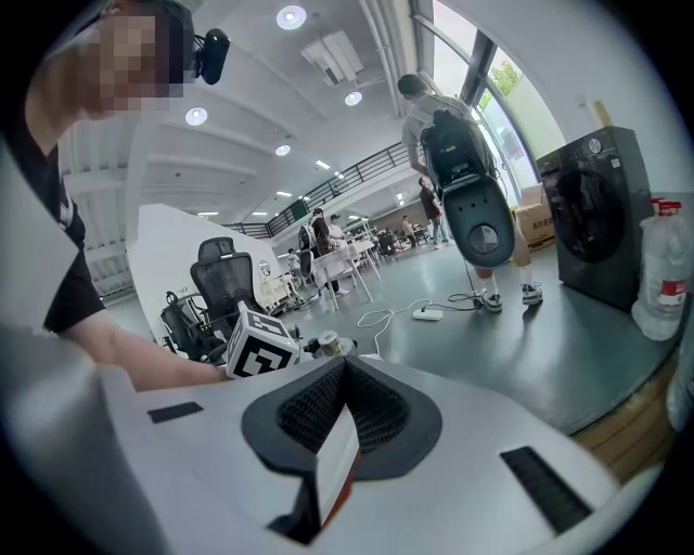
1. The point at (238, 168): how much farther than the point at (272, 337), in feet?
17.1 ft.
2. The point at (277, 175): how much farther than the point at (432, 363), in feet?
18.3 ft.
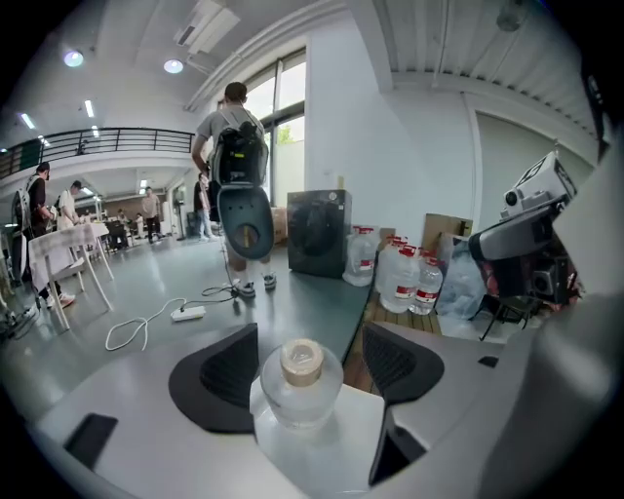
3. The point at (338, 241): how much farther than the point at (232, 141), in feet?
2.2 ft.
